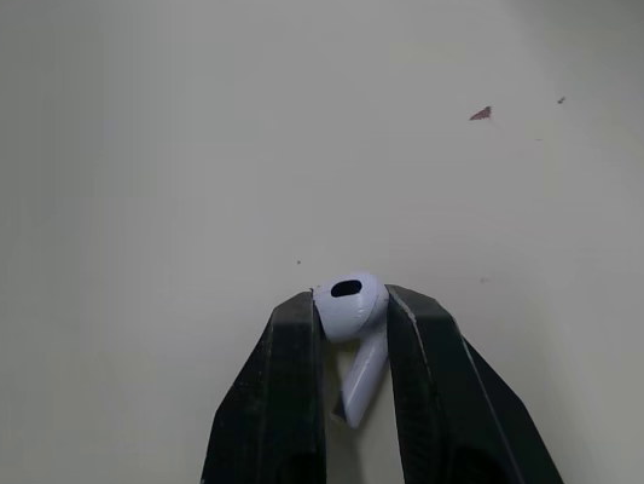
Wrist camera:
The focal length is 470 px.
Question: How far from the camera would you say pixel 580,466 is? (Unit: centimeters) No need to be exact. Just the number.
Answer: 9

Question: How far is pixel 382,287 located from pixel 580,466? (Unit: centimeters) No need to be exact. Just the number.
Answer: 5

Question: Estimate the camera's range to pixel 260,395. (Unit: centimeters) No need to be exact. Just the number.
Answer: 7

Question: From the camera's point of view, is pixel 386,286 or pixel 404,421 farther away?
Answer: pixel 386,286

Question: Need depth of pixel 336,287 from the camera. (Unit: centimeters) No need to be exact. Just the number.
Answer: 10

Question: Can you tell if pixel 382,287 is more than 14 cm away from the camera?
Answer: no

